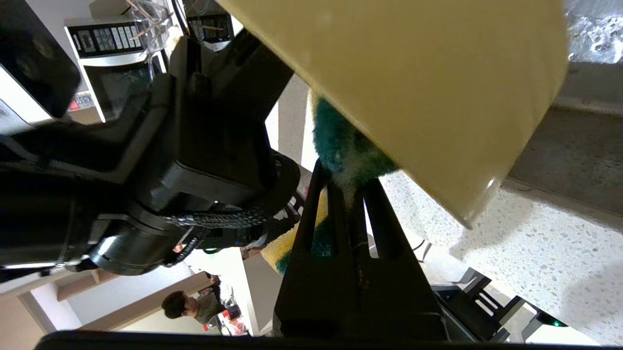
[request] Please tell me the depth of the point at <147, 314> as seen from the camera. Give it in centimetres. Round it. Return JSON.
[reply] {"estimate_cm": 358}
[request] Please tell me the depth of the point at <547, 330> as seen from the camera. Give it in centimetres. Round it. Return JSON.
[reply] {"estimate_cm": 92}
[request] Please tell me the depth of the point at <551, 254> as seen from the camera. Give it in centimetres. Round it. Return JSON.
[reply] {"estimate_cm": 24}
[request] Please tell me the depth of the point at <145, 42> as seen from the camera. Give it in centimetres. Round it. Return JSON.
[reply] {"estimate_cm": 109}
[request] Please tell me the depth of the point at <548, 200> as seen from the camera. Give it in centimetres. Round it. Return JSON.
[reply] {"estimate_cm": 23}
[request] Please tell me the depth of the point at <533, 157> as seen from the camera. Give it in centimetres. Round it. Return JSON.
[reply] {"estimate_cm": 29}
